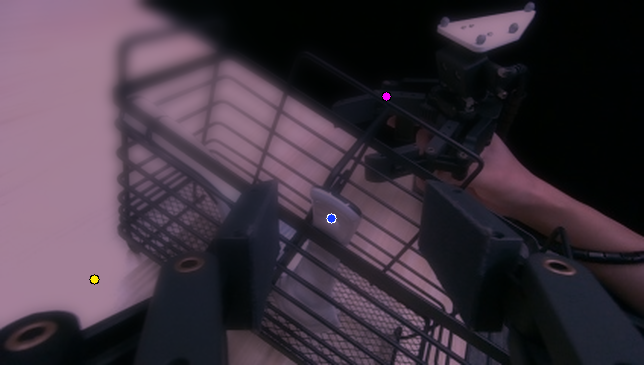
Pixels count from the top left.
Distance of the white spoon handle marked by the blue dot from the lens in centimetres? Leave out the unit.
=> 11.1
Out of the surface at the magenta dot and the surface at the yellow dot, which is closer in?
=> surface at the yellow dot
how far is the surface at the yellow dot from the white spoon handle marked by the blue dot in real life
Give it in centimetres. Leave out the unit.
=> 17.5
